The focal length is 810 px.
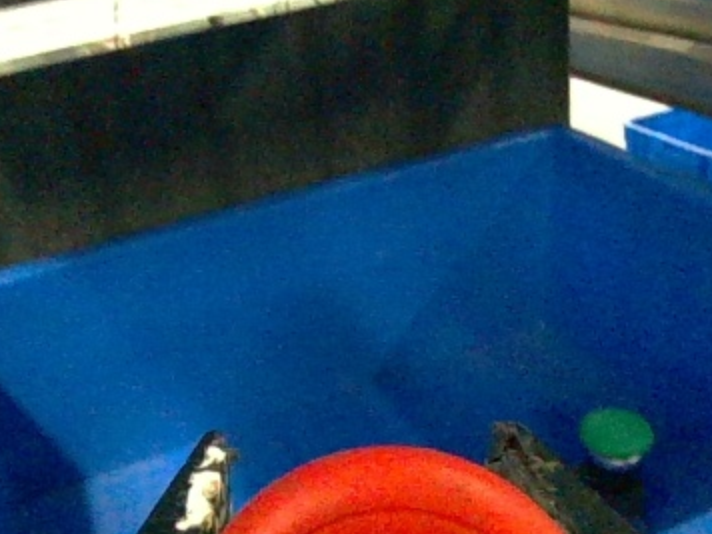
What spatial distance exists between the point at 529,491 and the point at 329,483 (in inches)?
0.84

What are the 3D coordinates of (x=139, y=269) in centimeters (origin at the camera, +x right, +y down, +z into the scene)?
(-13.5, 0.1, 49.7)

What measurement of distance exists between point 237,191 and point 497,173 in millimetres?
187

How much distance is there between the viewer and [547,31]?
0.582 metres

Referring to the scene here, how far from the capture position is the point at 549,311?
644 mm

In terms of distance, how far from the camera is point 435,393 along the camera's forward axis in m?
0.594

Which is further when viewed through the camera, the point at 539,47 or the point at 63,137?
the point at 539,47

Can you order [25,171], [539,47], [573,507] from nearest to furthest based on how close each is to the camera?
1. [573,507]
2. [25,171]
3. [539,47]

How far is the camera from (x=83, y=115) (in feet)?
1.536

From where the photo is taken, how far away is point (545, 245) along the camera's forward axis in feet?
2.041

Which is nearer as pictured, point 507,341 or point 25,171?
point 25,171

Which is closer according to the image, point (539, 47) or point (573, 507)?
point (573, 507)

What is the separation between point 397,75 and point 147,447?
30.2 cm

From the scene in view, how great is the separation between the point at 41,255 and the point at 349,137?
8.36 inches

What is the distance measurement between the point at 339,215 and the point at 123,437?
0.207m

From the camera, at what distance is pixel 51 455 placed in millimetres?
511

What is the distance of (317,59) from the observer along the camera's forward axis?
0.516m

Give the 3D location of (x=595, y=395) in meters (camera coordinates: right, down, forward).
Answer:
(0.167, 0.090, 0.582)

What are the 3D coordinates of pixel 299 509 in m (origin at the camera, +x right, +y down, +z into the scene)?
(-0.005, 0.022, 0.072)

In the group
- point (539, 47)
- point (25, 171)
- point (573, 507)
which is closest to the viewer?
point (573, 507)

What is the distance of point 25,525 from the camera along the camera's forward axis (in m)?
0.494

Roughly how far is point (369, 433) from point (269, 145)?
20.8 cm

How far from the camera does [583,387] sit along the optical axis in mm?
590
